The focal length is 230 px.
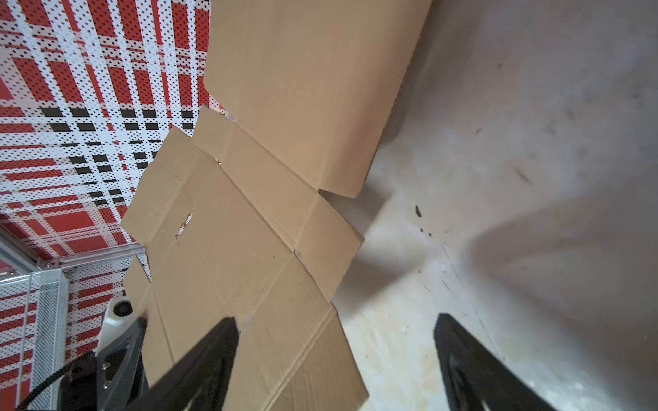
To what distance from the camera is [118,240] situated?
0.712 metres

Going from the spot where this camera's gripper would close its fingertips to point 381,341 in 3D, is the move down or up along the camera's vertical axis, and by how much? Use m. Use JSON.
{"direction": "down", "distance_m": 0.045}

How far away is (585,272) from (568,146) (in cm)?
4.0

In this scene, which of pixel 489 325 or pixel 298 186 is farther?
pixel 298 186

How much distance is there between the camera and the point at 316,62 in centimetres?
13.6

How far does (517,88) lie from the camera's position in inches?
3.32

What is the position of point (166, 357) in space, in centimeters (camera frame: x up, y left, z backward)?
(-13.4, 15.3, -21.0)

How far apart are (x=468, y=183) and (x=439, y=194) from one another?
15 mm

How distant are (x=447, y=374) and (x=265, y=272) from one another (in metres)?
0.119

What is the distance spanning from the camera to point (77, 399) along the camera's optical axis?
239 mm

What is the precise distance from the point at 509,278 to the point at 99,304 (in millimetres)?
963

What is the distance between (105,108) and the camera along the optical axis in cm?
43.7

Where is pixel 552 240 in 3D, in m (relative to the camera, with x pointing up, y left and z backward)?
(-0.013, -0.078, -0.082)

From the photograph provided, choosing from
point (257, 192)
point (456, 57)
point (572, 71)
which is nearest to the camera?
point (572, 71)

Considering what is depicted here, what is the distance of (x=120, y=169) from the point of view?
0.542m

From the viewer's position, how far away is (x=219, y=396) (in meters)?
0.078

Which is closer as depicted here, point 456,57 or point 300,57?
point 456,57

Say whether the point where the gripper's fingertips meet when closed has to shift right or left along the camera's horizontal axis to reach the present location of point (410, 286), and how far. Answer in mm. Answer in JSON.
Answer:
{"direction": "right", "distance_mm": 47}

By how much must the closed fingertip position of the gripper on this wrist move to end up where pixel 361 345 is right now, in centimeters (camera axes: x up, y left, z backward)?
(-6.0, -2.3, -9.4)

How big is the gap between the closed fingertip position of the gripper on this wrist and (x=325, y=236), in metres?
0.056

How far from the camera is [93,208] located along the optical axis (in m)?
0.586

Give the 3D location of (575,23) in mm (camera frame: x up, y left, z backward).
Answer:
(51, -75, -71)

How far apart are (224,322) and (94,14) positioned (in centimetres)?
50.6

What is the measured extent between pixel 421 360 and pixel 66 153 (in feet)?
2.290

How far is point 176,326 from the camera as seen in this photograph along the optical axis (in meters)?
0.213

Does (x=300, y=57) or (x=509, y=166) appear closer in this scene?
(x=509, y=166)

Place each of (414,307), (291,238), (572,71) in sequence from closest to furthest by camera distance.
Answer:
1. (572,71)
2. (414,307)
3. (291,238)
